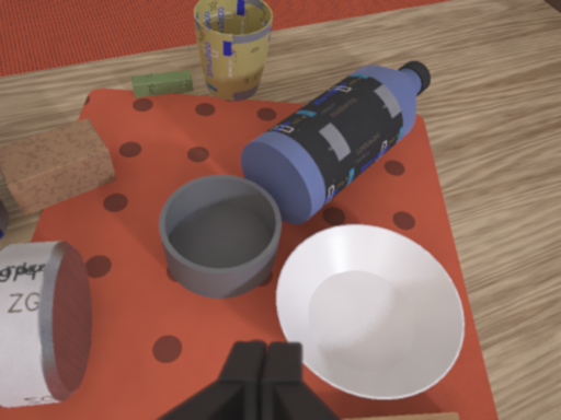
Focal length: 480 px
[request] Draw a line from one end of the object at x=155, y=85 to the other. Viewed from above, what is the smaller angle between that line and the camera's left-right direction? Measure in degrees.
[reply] 16
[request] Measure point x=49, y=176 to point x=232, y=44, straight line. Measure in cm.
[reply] 17.4
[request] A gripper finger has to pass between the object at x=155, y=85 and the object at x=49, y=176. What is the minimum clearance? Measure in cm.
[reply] 6.8
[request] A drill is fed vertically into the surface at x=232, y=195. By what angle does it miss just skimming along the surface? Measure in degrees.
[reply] 1
